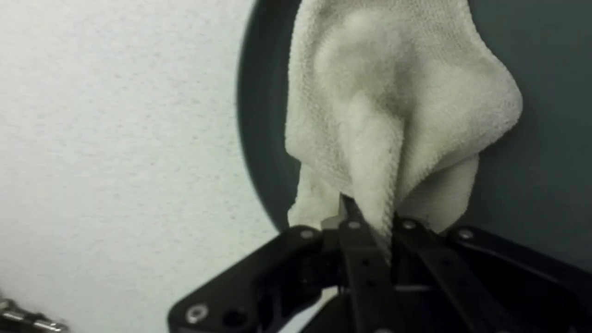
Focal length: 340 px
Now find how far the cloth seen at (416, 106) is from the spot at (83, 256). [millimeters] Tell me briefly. Roughly 339 mm in a straight line.
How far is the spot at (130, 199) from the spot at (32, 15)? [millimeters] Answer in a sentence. I get 155 mm.
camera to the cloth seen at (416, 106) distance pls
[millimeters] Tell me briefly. 153 mm from the camera.
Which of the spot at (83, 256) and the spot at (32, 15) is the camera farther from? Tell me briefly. The spot at (83, 256), I'd say.
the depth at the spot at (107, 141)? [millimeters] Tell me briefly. Depth: 274 mm.
